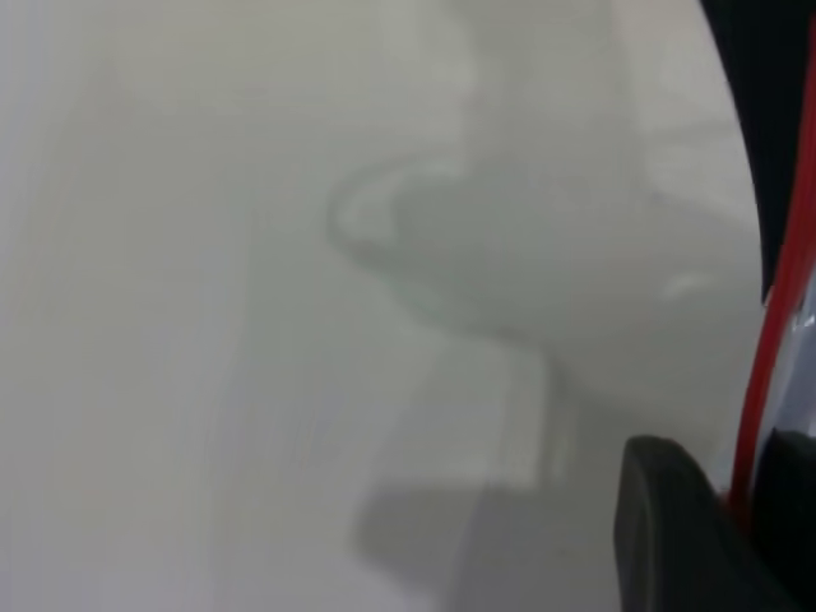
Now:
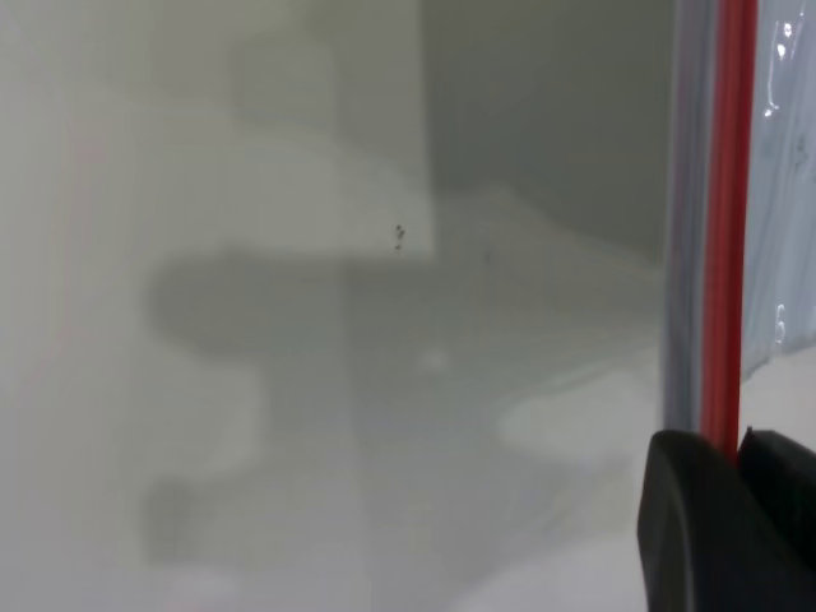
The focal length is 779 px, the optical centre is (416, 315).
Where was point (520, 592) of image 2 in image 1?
out of view
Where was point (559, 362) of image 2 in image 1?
out of view
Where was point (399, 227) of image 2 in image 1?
out of view
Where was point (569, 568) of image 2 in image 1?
out of view
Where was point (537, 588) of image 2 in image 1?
out of view
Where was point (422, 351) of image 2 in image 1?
out of view
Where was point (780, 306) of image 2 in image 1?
out of view
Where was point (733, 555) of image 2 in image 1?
on the gripper
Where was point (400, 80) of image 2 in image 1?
out of view
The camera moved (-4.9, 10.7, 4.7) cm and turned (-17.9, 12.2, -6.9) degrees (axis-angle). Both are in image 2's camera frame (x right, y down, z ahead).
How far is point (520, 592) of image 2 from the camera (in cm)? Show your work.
Match in image 1: out of view, so can't triangulate
Estimated depth ≈ 25.8 cm
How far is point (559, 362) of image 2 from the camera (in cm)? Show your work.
Match in image 1: out of view, so can't triangulate
Estimated depth ≈ 25.7 cm
